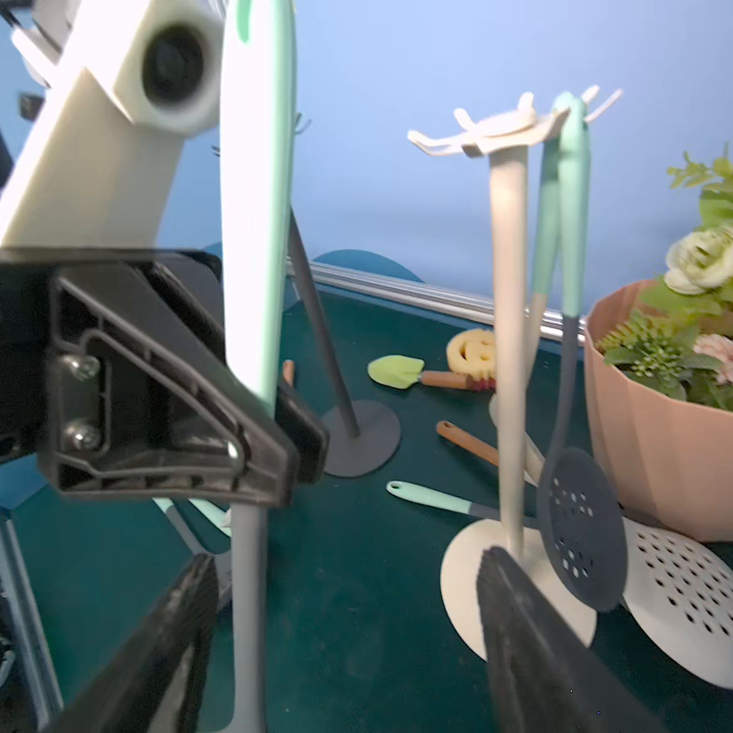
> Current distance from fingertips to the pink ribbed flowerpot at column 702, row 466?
I estimate 15.5 inches.
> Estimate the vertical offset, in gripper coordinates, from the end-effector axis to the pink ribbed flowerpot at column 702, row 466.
Move 6.0 inches down.
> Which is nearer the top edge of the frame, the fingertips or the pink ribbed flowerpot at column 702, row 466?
The pink ribbed flowerpot at column 702, row 466 is nearer the top of the frame than the fingertips.
